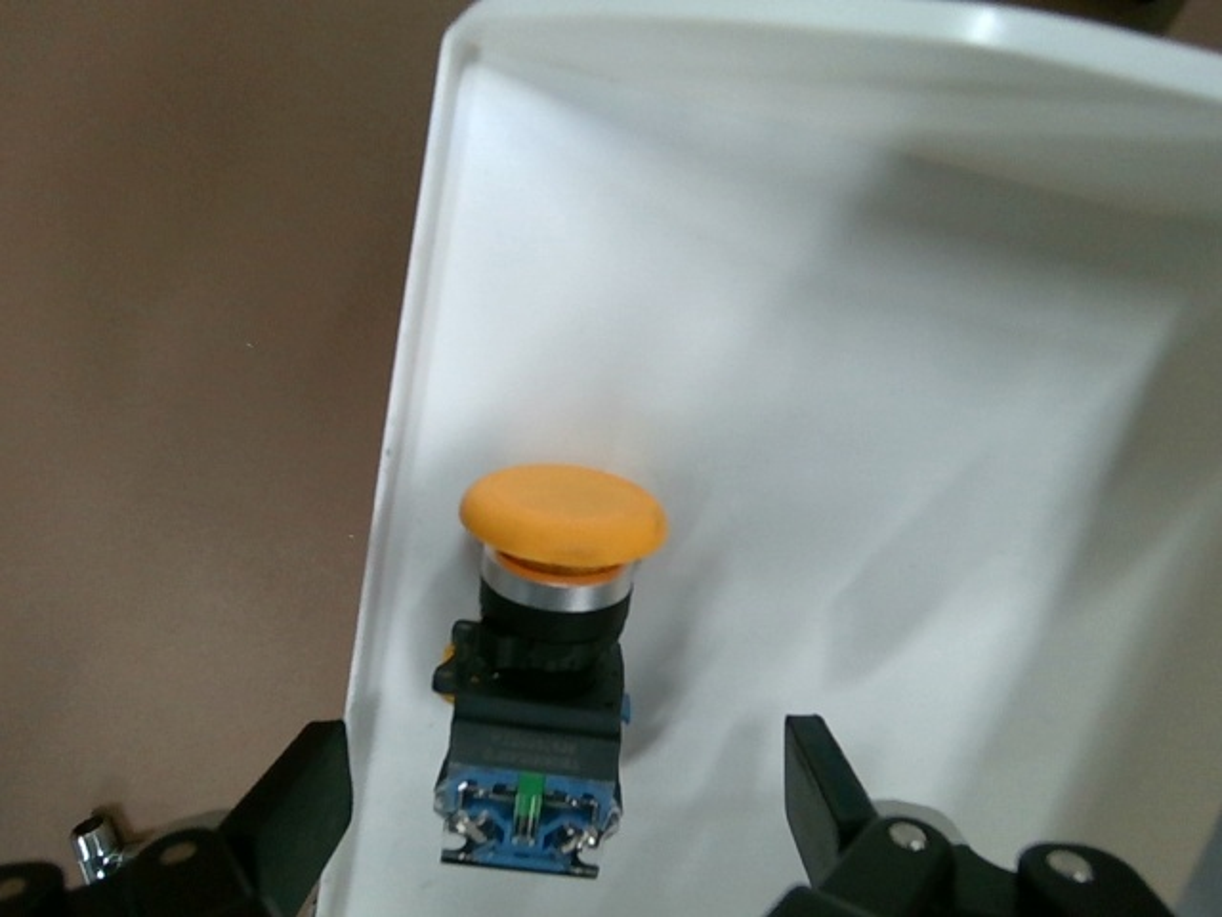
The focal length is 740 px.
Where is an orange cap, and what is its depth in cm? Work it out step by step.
Location: (569, 516)
Edge pixels: (462, 498), (665, 535)
Size in pixels = sqrt((665 - 462)^2 + (535 - 498)^2) = 206 px
Actual size ≈ 3.8 cm
Distance = focal length * actual size / size in pixels = 740 * 3.8 / 206 = 13.7 cm
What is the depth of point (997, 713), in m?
0.178
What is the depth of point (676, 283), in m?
0.145
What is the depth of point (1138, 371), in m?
0.154
